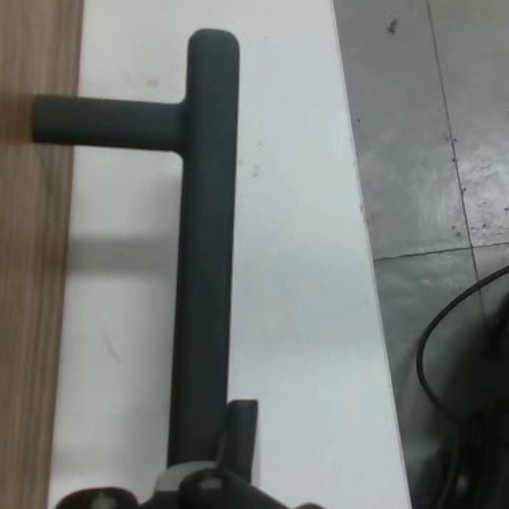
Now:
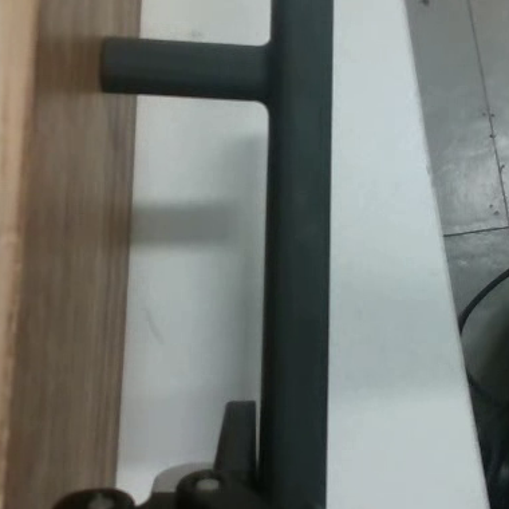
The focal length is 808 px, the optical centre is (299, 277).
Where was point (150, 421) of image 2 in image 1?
[87, 434]
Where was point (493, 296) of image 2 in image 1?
[455, 315]
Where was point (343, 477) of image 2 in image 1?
[262, 484]
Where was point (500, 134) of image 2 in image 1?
[462, 158]
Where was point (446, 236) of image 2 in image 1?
[410, 256]
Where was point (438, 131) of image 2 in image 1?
[403, 156]
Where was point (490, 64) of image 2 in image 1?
[453, 92]
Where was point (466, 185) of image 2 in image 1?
[429, 207]
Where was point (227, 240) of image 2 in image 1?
[160, 269]
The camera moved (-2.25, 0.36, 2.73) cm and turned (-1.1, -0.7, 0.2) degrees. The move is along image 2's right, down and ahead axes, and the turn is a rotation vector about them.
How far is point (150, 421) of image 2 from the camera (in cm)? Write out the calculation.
Same point in image 1: (87, 434)
Lens distortion: small
Corrected for the turn = (87, 434) rotated by (1.1, 0.7, -0.2) degrees = (99, 418)
Disparity in x = 99 - 150 = -51 px
Pixels from centre = 99 - 299 = -200 px
Depth = (focal length * move right - pixels from centre * move ahead) / disparity = (808 * (-2.25) - (-200) * 2.73) / (-51) = (-1818 - (-546)) / (-51) = -1272 / (-51) = 24.9 cm
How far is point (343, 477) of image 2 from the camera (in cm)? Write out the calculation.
Same point in image 1: (262, 484)
Lens distortion: small
Corrected for the turn = (262, 484) rotated by (1.1, 0.7, -0.2) degrees = (273, 468)
Disparity in x = 273 - 343 = -70 px
Pixels from centre = 273 - 299 = -26 px
Depth = (focal length * move right - pixels from centre * move ahead) / disparity = (808 * (-2.25) - (-26) * 2.73) / (-70) = (-1818 - (-70.98)) / (-70) = -1747.02 / (-70) = 25.0 cm
